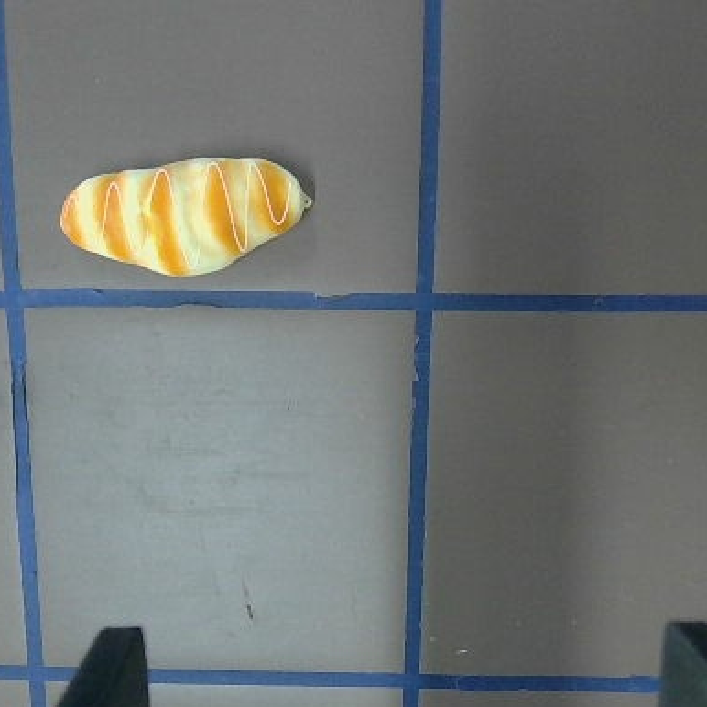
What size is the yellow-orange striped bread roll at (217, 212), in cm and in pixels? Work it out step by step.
Real size: about 13.3 cm
Endpoints: (71, 239), (307, 196)
Size in pixels = sqrt((307 - 71)^2 + (239 - 196)^2) = 240 px
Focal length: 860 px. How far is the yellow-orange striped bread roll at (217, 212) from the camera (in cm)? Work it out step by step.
Depth = focal length * real size / size in pixels = 860 * 13.3 / 240 = 47.7 cm
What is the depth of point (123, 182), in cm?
46.3
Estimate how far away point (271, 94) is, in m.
0.475
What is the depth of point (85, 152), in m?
0.484
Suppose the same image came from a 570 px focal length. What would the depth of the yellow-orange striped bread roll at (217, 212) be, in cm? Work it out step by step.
Depth = focal length * real size / size in pixels = 570 * 13.3 / 240 = 31.6 cm
